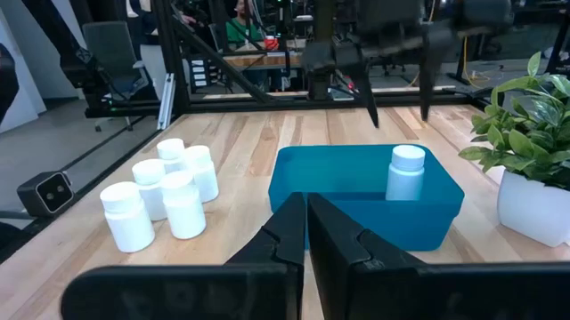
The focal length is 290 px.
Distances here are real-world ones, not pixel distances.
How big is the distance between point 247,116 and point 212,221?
0.41 meters

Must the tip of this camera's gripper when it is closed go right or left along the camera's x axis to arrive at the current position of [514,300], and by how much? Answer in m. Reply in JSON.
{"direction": "right", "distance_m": 0.019}

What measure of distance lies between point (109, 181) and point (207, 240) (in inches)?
9.67

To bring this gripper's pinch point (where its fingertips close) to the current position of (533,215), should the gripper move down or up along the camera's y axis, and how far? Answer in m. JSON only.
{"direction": "down", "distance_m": 0.039}

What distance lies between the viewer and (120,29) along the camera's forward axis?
327.5 cm

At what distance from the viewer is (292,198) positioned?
9.9 centimetres

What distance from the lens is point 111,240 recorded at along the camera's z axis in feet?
1.13

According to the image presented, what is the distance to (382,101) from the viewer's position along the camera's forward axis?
2.400ft

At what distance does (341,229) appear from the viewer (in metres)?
0.07

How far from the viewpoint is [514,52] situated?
4530 mm

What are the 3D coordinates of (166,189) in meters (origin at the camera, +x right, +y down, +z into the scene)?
(-0.127, 0.034, 0.315)

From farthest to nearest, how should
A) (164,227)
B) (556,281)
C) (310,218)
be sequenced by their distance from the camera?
(164,227), (310,218), (556,281)

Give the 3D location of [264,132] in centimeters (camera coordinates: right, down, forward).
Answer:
(-3.9, -5.5, 62.3)

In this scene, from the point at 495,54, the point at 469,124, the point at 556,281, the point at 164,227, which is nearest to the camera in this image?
the point at 556,281

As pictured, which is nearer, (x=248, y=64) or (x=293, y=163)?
(x=293, y=163)

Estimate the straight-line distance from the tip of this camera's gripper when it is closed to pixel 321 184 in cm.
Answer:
29.8

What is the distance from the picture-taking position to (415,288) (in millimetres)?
36

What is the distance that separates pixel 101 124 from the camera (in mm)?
3604

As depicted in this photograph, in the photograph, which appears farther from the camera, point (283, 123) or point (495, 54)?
point (495, 54)

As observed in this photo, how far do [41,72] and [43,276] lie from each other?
5.02 m

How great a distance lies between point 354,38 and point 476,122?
16.6cm

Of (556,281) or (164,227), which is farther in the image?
(164,227)

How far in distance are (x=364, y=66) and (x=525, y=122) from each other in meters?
0.17

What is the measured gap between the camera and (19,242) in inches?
13.76

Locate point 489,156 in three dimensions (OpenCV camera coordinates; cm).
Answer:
(19.5, -0.2, 27.2)

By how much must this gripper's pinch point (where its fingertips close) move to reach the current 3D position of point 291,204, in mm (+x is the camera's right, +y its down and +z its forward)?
(-8, -4, -15)

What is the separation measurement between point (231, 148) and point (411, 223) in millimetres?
372
